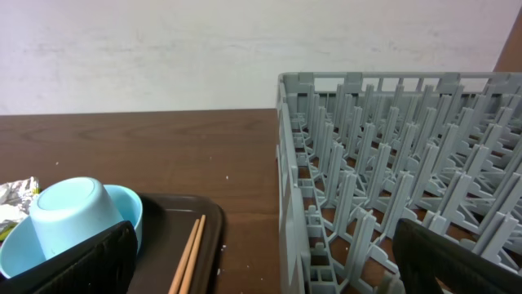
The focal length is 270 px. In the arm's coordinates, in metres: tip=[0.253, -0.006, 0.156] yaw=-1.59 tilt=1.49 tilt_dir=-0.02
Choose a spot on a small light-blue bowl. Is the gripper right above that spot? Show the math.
Small light-blue bowl: at (22, 256)
Going straight down, the gripper lands: below the image
Gap right in the image ≈ -0.226 m
Gap up in the image ≈ 0.097 m
Image right, in the arm's axes = (cos(yaw), sin(yaw)) = (cos(-1.59), sin(-1.59)) = (-0.019, -1.000)
Image up, in the arm's axes = (-sin(yaw), cos(yaw)) = (1.000, -0.019)
Move = gap right × image right + gap up × image up = -0.226 × (-0.019, -1.000) + 0.097 × (1.000, -0.019) = (0.101, 0.224) m
Target = tip + move = (0.253, -0.006) + (0.101, 0.224) = (0.354, 0.218) m
Distance to move = √(0.101² + 0.224²) = 0.246 m
Lined up (within 0.02 m)? 0.246 ≥ 0.02, so no
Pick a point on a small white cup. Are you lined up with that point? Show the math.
Small white cup: at (73, 211)
Going straight down, the gripper lands: below the image
Gap right in the image ≈ -0.159 m
Gap up in the image ≈ 0.100 m
Image right, in the arm's axes = (cos(yaw), sin(yaw)) = (cos(-1.59), sin(-1.59)) = (-0.019, -1.000)
Image up, in the arm's axes = (-sin(yaw), cos(yaw)) = (1.000, -0.019)
Move = gap right × image right + gap up × image up = -0.159 × (-0.019, -1.000) + 0.100 × (1.000, -0.019) = (0.103, 0.157) m
Target = tip + move = (0.253, -0.006) + (0.103, 0.157) = (0.356, 0.151) m
Distance to move = √(0.103² + 0.157²) = 0.188 m
Lined up (within 0.02 m)? 0.188 ≥ 0.02, so no
